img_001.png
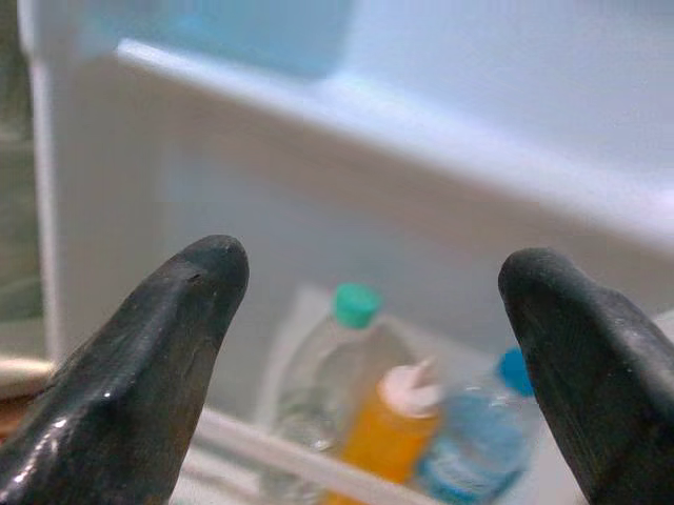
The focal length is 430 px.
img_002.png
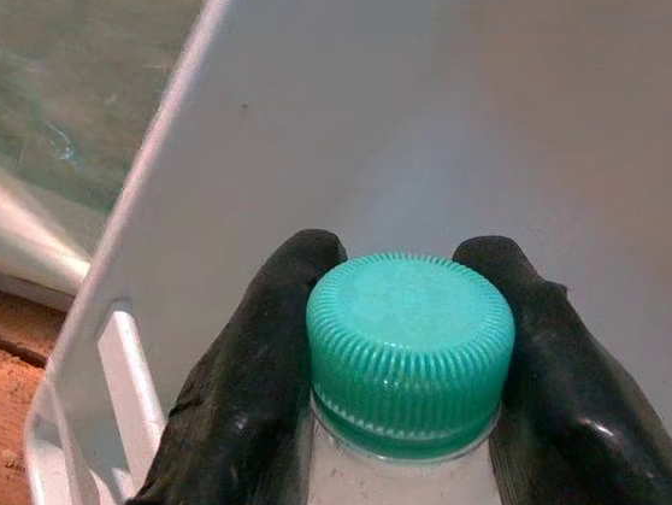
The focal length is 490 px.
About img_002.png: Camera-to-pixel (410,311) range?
approx. 67 millimetres
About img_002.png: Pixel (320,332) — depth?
approx. 66 millimetres
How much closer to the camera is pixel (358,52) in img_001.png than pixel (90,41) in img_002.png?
109 millimetres
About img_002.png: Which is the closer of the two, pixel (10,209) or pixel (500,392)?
pixel (500,392)
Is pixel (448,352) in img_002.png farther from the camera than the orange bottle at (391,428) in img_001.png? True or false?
false
